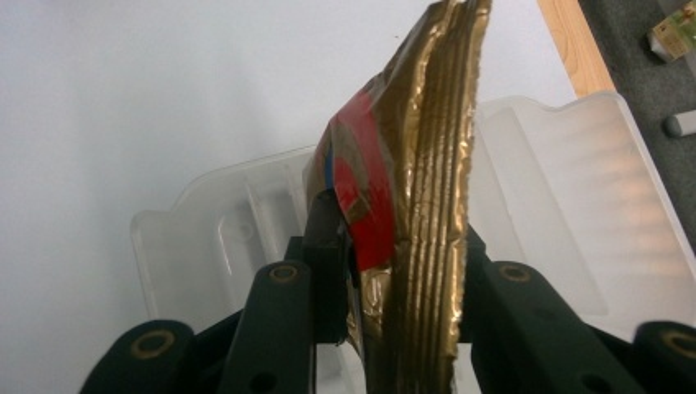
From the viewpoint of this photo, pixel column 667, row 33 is 1001 millimetres away.
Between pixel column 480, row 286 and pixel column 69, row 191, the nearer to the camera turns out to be pixel column 480, row 286.
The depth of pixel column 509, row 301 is 66 millimetres.
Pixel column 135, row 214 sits 220 millimetres from the camera.
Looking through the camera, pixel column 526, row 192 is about 241 millimetres away.
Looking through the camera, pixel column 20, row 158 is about 217 millimetres away.
